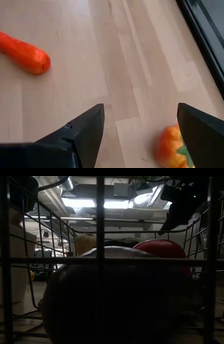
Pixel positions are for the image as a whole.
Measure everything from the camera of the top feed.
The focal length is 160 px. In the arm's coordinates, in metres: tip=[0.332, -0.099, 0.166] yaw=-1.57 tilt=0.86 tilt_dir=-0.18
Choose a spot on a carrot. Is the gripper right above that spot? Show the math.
Carrot: pixel (15, 47)
Going straight down, the gripper lands at: (109, 145)
Offset right in the picture ≈ -0.169 m
Offset up in the picture ≈ 0.142 m
Picture right, in the arm's axes = (cos(yaw), sin(yaw)) = (cos(-1.57), sin(-1.57)) = (0.001, -1.000)
Picture up, in the arm's axes = (-sin(yaw), cos(yaw)) = (1.000, 0.001)
Move = offset right * picture right + offset up * picture up = -0.169 * (0.001, -1.000) + 0.142 * (1.000, 0.001) = (0.142, 0.169) m
Goal = tip + move = (0.332, -0.099) + (0.142, 0.169) = (0.474, 0.070) m
Length of the move = sqrt(0.142^2 + 0.169^2) = 0.221 m
Lined up (within 0.02 m)? 0.221 >= 0.02, so no
